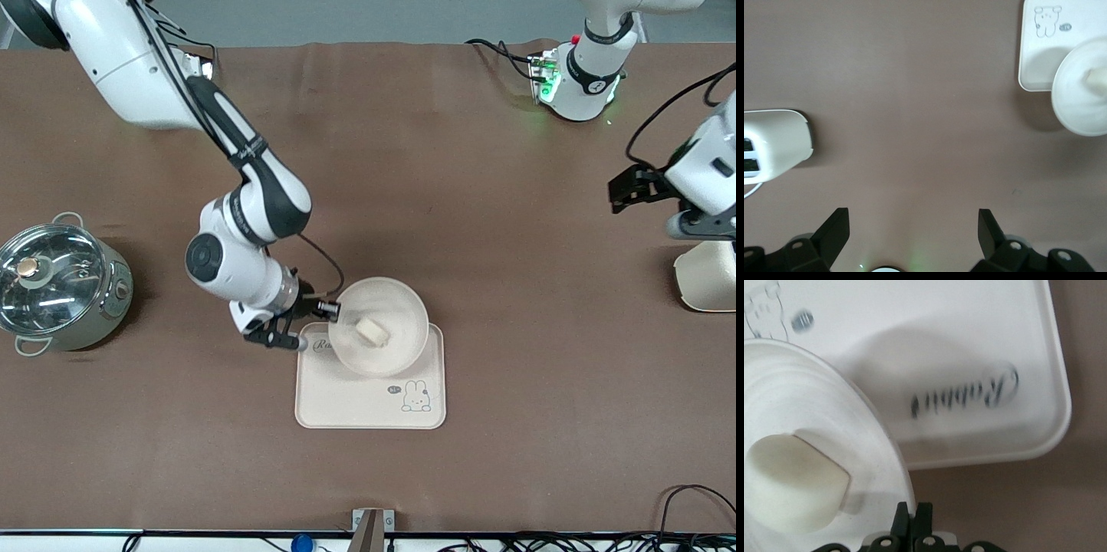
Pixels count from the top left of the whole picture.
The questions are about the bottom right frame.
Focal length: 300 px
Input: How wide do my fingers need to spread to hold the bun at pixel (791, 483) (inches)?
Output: 2.5in
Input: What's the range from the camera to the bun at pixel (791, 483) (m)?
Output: 0.174m
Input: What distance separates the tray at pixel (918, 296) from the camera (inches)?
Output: 8.1in
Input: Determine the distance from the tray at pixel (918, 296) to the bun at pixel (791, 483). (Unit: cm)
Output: 14.7cm
